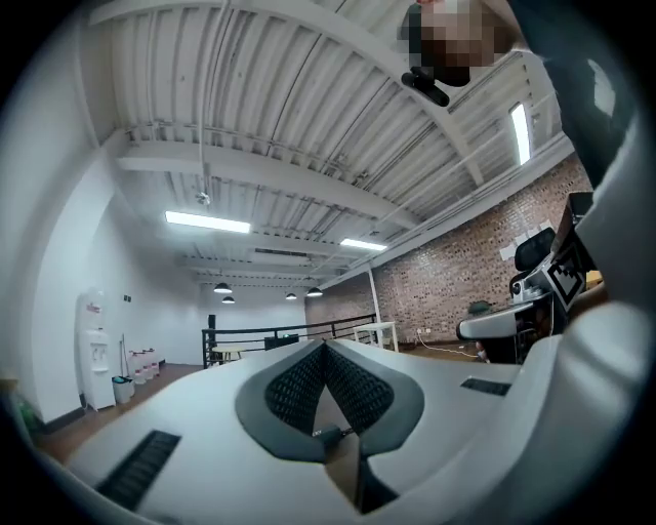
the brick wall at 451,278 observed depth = 2.78 meters.
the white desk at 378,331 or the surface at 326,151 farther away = The white desk at 378,331.
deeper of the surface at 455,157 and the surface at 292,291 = The surface at 292,291.
